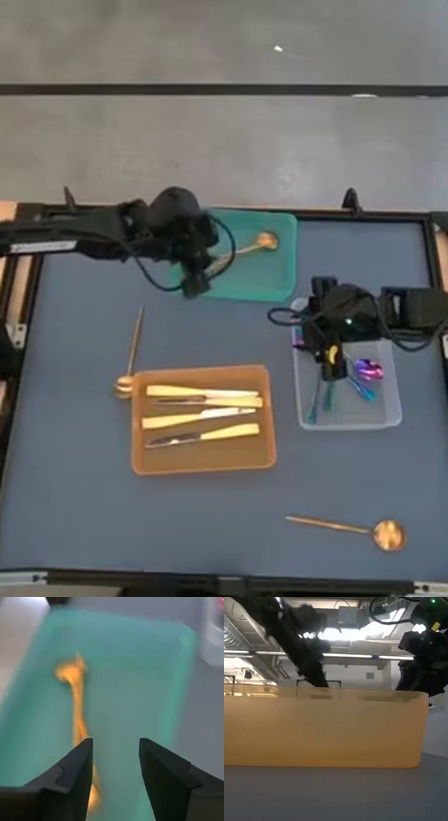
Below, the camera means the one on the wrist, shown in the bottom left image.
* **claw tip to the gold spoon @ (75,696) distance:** 6.9 inches
